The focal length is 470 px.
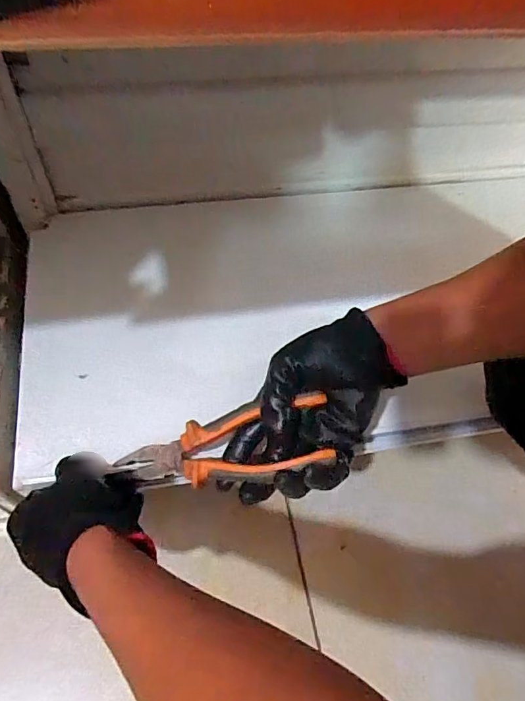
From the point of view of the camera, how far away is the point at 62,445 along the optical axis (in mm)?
438

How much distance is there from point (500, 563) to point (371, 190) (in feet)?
1.668

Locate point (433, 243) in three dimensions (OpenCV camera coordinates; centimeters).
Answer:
(24.3, -15.3, 67.8)

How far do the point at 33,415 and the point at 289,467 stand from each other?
253 mm

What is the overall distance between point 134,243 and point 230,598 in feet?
1.474

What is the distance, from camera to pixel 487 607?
21.12 inches

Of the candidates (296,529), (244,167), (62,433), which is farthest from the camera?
(244,167)

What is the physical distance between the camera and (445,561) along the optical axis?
22.01 inches

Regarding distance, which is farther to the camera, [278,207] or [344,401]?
[278,207]

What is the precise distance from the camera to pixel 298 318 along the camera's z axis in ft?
1.738

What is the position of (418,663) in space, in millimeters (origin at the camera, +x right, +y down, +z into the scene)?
(164, 330, 502)

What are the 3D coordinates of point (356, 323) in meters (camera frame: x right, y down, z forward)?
(0.078, -0.022, 0.394)

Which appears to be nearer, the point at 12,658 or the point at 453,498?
the point at 12,658

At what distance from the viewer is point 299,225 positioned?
2.147ft

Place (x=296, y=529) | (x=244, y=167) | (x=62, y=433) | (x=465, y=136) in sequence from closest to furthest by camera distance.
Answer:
(x=62, y=433) → (x=296, y=529) → (x=244, y=167) → (x=465, y=136)

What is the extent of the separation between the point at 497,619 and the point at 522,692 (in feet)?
0.215

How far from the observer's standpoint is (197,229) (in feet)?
2.064

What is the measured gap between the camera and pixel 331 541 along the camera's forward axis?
0.553 meters

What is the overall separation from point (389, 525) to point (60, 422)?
394 millimetres

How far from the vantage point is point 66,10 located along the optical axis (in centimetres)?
14.4

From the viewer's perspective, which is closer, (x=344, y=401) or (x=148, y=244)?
(x=344, y=401)

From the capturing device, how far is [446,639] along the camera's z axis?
51.8 centimetres

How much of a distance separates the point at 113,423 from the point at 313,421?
19.9 cm
